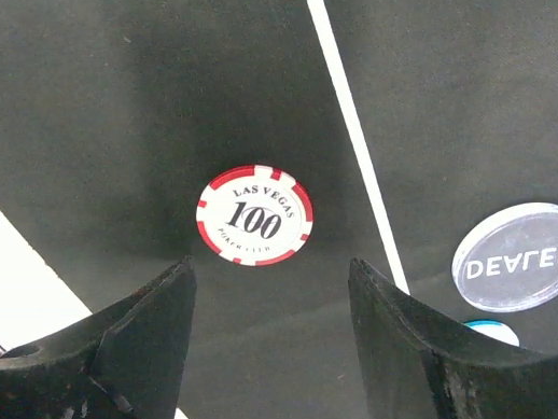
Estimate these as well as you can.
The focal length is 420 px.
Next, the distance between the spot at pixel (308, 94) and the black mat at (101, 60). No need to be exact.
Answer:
about 2 in
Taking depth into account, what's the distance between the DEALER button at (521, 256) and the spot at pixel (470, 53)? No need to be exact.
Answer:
about 3 in
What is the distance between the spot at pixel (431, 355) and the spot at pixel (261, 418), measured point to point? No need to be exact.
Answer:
about 7 in
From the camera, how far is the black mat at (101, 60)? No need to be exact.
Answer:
about 5 in
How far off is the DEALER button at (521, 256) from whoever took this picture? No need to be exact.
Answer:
about 6 in
